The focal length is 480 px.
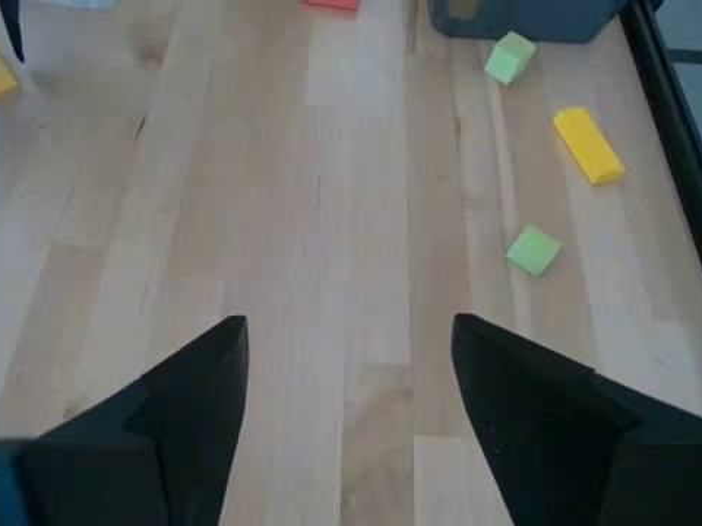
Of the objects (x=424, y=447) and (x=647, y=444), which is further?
(x=424, y=447)

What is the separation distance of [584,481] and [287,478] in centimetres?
27.3

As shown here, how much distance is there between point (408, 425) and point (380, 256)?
5.12 inches

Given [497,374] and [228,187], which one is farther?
[228,187]

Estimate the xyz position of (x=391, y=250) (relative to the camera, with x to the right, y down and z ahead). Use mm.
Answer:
(31, -10, 389)

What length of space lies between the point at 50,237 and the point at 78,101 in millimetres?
144

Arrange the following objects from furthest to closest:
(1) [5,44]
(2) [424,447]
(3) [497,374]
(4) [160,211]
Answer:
1. (1) [5,44]
2. (4) [160,211]
3. (2) [424,447]
4. (3) [497,374]

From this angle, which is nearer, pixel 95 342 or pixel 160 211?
pixel 95 342

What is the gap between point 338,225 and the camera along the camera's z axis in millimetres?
393

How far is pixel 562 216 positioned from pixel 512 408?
1.233ft

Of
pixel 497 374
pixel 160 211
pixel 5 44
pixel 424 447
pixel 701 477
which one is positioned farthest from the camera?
pixel 5 44

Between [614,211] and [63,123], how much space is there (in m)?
0.49

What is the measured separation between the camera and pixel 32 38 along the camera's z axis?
442 millimetres

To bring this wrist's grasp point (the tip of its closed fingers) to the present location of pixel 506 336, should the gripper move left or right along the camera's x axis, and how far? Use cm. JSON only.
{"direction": "right", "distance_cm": 3.0}

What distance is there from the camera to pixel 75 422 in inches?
2.32

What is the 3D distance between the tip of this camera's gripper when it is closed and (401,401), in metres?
0.24

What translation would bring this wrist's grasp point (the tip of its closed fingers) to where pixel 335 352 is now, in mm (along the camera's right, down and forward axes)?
(-12, 47, 237)

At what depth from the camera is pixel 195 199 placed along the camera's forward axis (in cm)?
38.7

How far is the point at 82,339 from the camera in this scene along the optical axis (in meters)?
0.33

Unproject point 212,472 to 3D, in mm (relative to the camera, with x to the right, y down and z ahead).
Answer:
(-23, 35, 78)

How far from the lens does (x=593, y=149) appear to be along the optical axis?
17.50 inches

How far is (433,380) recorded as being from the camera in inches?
13.65

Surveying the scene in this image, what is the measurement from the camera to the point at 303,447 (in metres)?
0.32

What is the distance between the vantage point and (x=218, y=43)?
46.7 cm

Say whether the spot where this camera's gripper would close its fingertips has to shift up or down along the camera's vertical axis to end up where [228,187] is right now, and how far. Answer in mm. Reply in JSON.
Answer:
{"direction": "up", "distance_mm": 82}

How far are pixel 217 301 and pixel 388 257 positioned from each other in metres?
0.14

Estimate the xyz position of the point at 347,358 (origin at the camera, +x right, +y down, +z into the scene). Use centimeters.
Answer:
(-0.4, 6.9, 34.6)
